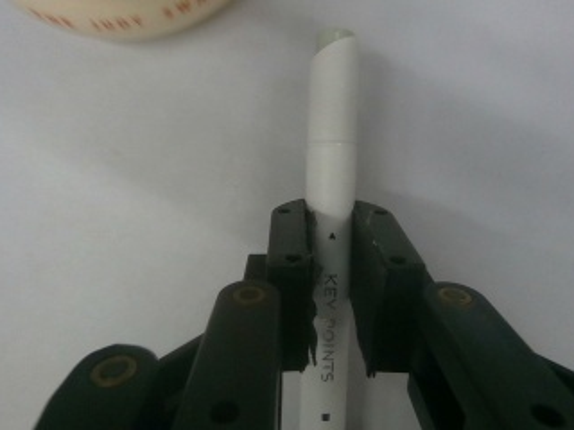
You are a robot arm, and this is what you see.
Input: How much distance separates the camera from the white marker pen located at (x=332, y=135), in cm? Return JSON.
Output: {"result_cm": 8}
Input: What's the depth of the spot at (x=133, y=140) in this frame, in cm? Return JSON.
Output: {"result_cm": 13}
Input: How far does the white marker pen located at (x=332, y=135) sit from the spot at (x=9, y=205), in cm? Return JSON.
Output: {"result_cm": 12}
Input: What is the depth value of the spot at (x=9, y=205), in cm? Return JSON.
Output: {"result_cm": 13}
